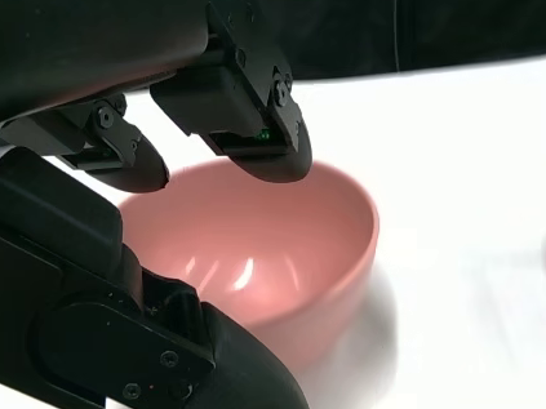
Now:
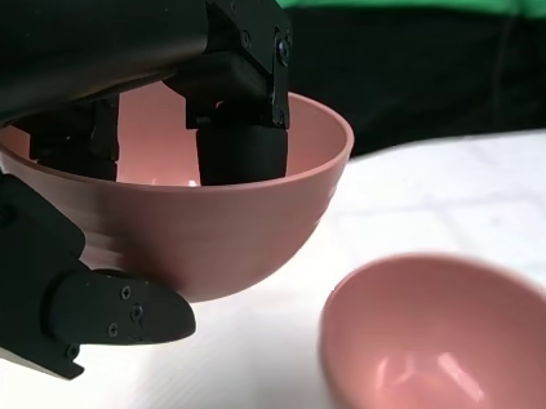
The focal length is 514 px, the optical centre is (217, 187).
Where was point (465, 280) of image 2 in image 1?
out of view
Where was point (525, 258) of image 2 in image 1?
out of view
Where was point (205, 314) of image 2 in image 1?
[399, 187]
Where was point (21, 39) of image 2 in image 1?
on the gripper
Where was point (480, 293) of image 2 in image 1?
out of view
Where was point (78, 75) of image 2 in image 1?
on the gripper
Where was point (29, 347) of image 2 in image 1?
on the gripper
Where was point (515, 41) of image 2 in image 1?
out of view
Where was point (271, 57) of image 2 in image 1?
on the gripper
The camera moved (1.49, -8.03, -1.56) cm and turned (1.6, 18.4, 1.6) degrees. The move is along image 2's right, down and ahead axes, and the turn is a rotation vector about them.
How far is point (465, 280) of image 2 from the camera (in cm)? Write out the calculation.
Match in image 1: out of view, so can't triangulate
Depth ≈ 26.9 cm
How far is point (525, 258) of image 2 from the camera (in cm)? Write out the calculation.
Match in image 1: out of view, so can't triangulate
Depth ≈ 38.9 cm
